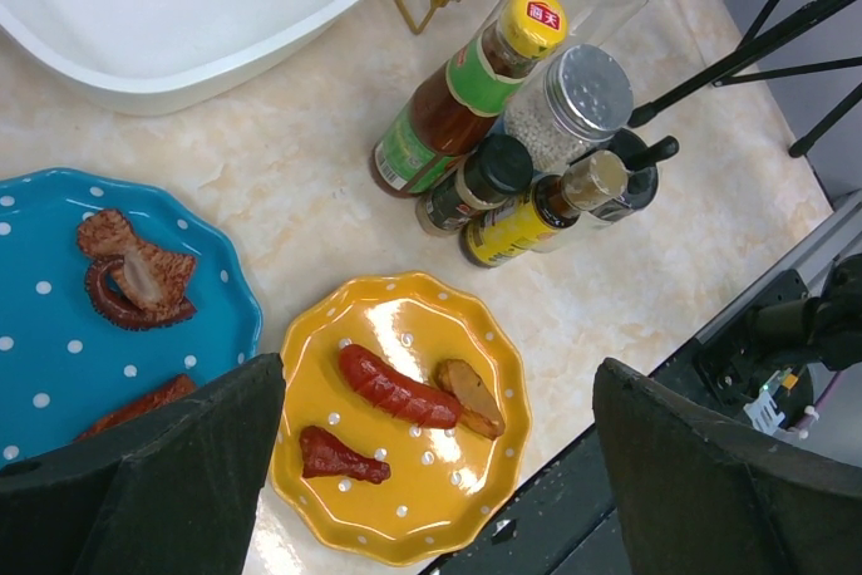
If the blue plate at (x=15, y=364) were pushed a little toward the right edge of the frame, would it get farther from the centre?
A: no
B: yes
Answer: A
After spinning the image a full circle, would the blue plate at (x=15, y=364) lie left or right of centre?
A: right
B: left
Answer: B
